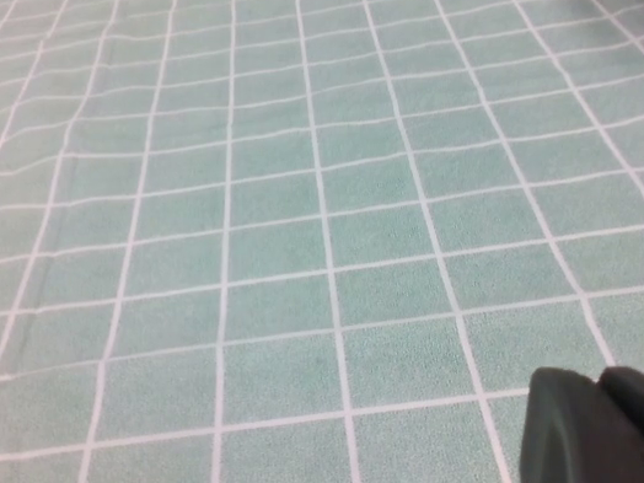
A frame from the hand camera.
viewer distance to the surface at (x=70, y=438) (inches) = 9.6
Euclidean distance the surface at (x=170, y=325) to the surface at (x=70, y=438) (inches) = 2.2
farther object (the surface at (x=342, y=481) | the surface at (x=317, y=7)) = surface at (x=317, y=7)
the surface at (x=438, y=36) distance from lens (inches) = 16.8
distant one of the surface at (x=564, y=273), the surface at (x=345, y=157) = surface at (x=345, y=157)
